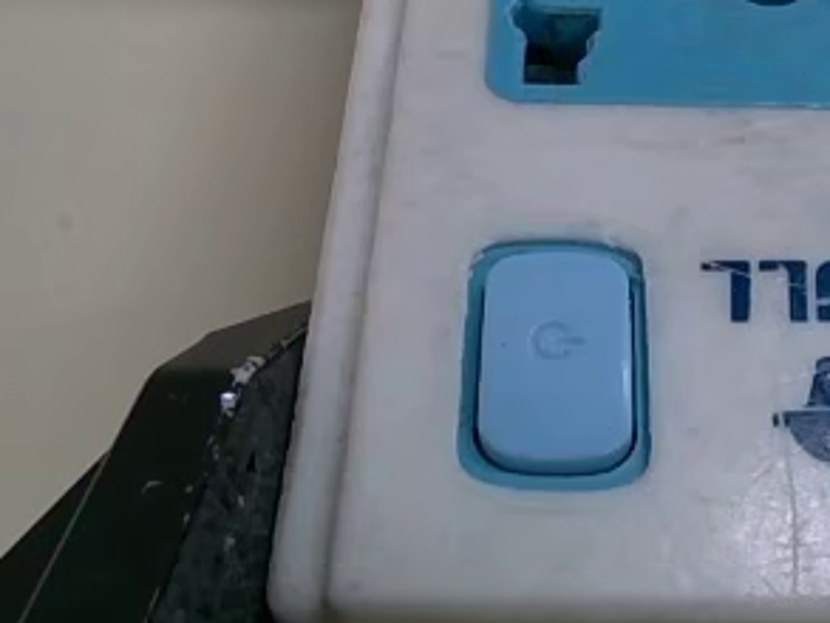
From the image, the width of the blue switch is estimated at 0.012 metres.
The blue switch is at a depth of 0.076 metres.
